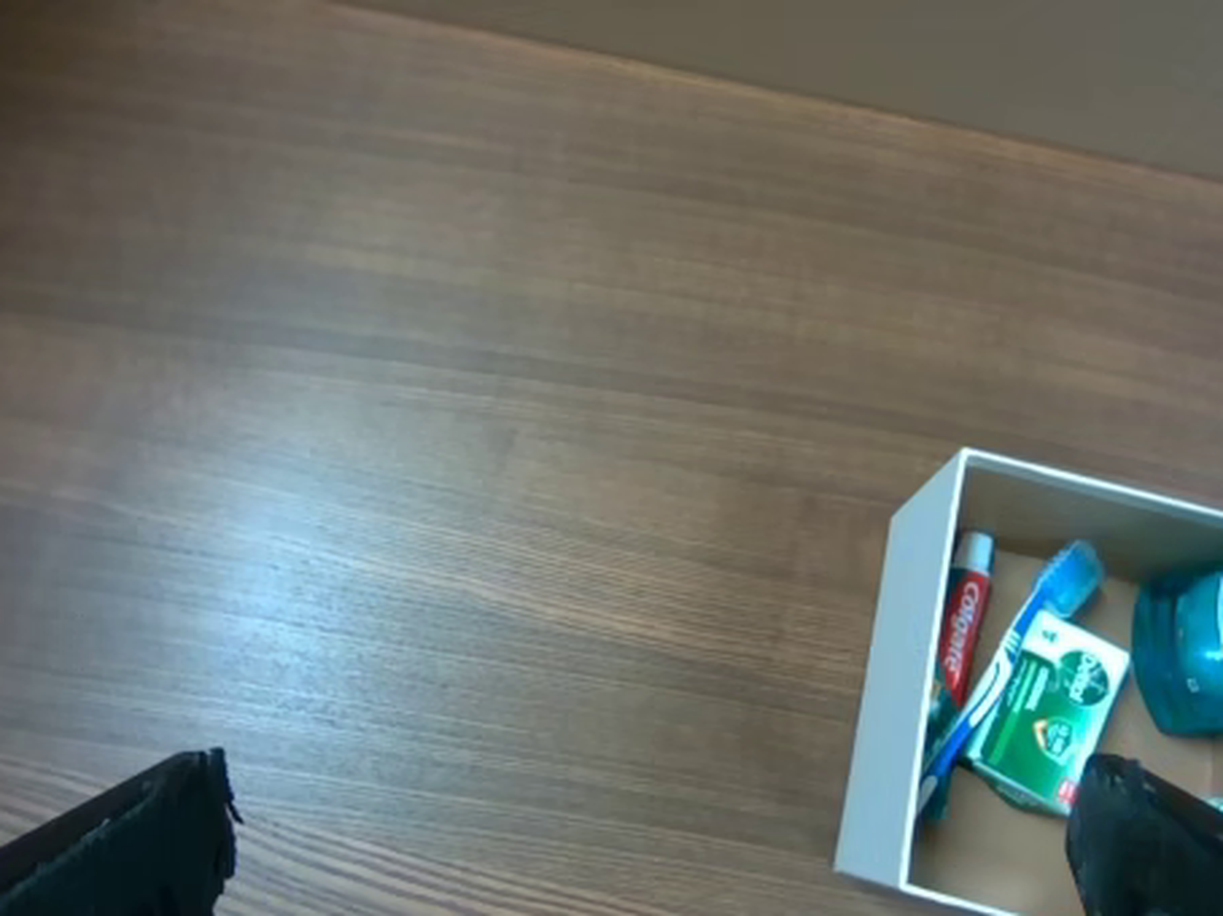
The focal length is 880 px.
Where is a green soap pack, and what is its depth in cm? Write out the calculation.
Location: (1027, 750)
Edge pixels: (1008, 798), (1090, 634)
Size in pixels = √((1090 - 1008)² + (798 - 634)²) = 183 px
True size ≈ 9.1 cm
Depth = focal length × true size / size in pixels = 880 × 9.1 / 183 = 43.8 cm
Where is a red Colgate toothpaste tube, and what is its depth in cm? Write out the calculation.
Location: (973, 550)
Edge pixels: (950, 715), (977, 531)
Size in pixels = √((977 - 950)² + (715 - 531)²) = 186 px
True size ≈ 9.7 cm
Depth = focal length × true size / size in pixels = 880 × 9.7 / 186 = 45.9 cm
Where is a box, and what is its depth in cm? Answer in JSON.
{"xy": [987, 860], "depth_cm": 42.3}
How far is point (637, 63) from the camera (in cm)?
59.1
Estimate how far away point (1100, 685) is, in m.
0.426
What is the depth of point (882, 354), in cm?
52.1
